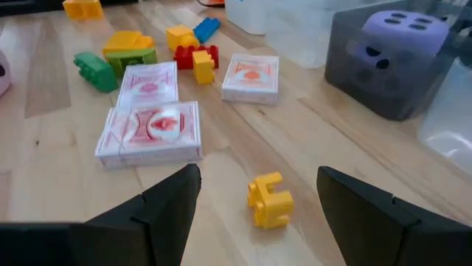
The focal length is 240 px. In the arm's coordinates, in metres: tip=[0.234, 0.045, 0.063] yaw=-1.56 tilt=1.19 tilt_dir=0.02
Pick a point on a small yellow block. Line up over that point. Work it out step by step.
Small yellow block: pixel (273, 204)
Where the gripper would land: (252, 251)
Error right in the picture ≈ 0.013 m
Error up in the picture ≈ 0.019 m
Picture right, in the arm's axes = (cos(yaw), sin(yaw)) = (cos(-1.56), sin(-1.56)) = (0.011, -1.000)
Picture up, in the arm's axes = (-sin(yaw), cos(yaw)) = (1.000, 0.011)
Move = error right × picture right + error up × picture up = 0.013 × (0.011, -1.000) + 0.019 × (1.000, 0.011) = (0.019, -0.013) m
Goal = tip + move = (0.234, 0.045) + (0.019, -0.013) = (0.253, 0.032) m
Length of the move = √(0.019² + (-0.013)²) = 0.023 m
Lined up to begin with (within 0.02 m)? 0.023 ≥ 0.02, so no
